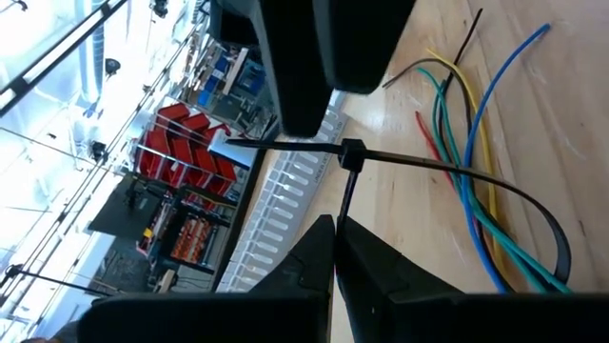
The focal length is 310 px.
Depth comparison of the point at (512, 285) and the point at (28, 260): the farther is the point at (28, 260).
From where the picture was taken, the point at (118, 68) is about 3.53 metres away.
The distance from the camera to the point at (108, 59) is 3.49 metres.
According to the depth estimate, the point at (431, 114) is 0.23 metres from the camera.
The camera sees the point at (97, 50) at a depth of 3.31 metres.
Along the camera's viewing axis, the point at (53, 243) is 3.29 metres out.
